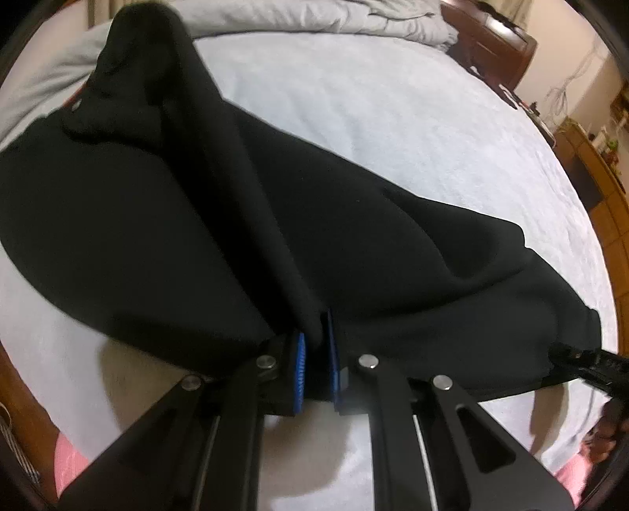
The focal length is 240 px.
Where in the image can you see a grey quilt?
(333, 19)

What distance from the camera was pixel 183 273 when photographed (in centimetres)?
13.9

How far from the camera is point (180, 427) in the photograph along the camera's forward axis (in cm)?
5.1

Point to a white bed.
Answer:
(393,109)

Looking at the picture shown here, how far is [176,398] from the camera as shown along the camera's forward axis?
62mm

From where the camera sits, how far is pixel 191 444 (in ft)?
0.161

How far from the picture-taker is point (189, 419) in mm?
55

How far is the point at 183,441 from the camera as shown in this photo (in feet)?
0.154

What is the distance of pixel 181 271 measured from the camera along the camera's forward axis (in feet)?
0.456
